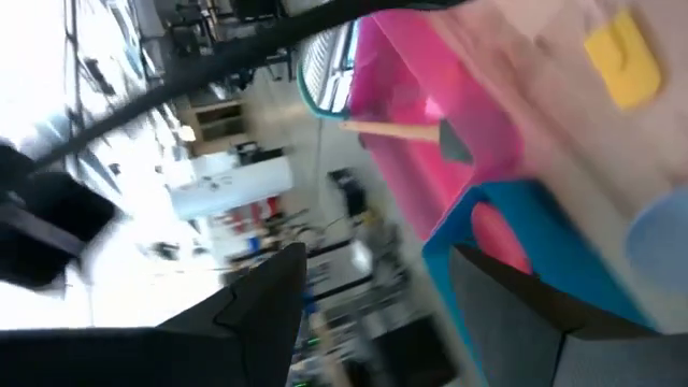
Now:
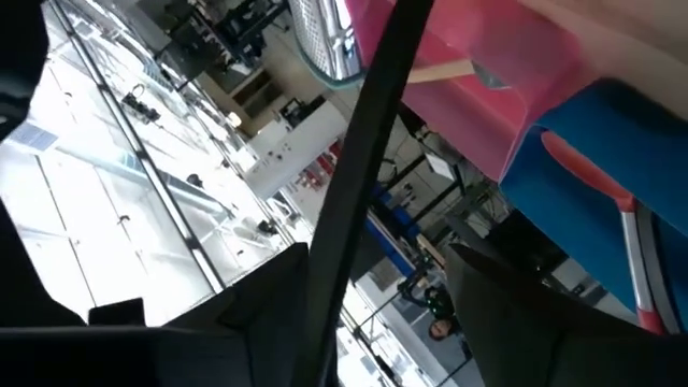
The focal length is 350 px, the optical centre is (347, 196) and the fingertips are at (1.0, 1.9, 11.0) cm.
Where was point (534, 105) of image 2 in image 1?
[478, 172]
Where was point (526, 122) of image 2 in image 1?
[466, 186]
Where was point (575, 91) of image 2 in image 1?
[509, 179]
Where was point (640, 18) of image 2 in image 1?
[567, 135]
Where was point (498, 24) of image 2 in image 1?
[471, 106]
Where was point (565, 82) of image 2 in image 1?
[505, 167]
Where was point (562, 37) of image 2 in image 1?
[513, 133]
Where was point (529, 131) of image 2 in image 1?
[466, 194]
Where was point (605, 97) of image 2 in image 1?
[529, 189]
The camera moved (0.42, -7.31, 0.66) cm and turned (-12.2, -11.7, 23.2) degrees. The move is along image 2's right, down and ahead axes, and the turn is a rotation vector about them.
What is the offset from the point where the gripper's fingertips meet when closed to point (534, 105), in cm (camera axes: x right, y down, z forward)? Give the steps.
In image 1: (478, 172)
Lens distortion: small
Corrected for the turn = (478, 172) rotated by (12.2, 11.7, -23.2) degrees = (536, 15)
Shift in y = 15 - 105 = -90 px
Pixels from centre = 15 - 196 = -181 px
Depth = (focal length * move down - pixels from centre * move ahead) / shift = (350 * (-7.31) - (-181) * 0.66) / (-90) = (-2558.5 - (-119.46)) / (-90) = -2439.04 / (-90) = 27.1 cm
Right of the camera ~ 14.7 cm
Down from the camera ~ -7.1 cm
From the fingertips = (right, down, depth) - fingertips = (14.7, -7.1, 27.1) - (1.0, 1.9, 11.0) = (13.7, -9.0, 16.1) cm
Would closing now pinch that exact spot? no
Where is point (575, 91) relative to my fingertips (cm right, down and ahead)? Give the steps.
In image 1: (509, 179)
Lens distortion: small
Corrected for the turn = (509, 179) rotated by (12.2, 11.7, -23.2) degrees = (576, 5)
Shift in y = 5 - 91 = -86 px
Pixels from centre = 5 - 196 = -191 px
Depth = (focal length * move down - pixels from centre * move ahead) / shift = (350 * (-7.31) - (-191) * 0.66) / (-86) = (-2558.5 - (-126.06)) / (-86) = -2432.44 / (-86) = 28.3 cm
Right of the camera ~ 18.8 cm
Down from the camera ~ -8.6 cm
From the fingertips = (right, down, depth) - fingertips = (18.8, -8.6, 28.3) - (1.0, 1.9, 11.0) = (17.8, -10.5, 17.3) cm
Would closing now pinch that exact spot? no
